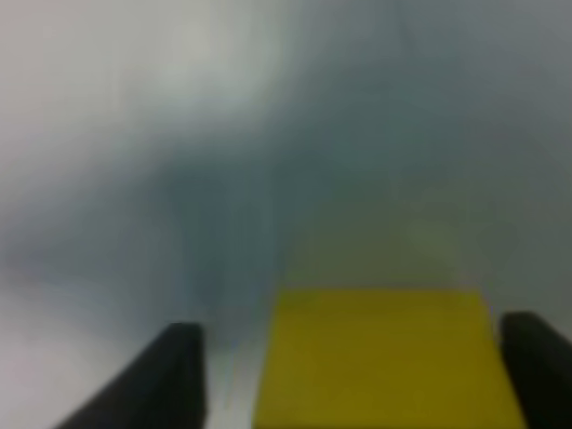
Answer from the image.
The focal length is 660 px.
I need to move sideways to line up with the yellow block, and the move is 0.6 cm to the right.
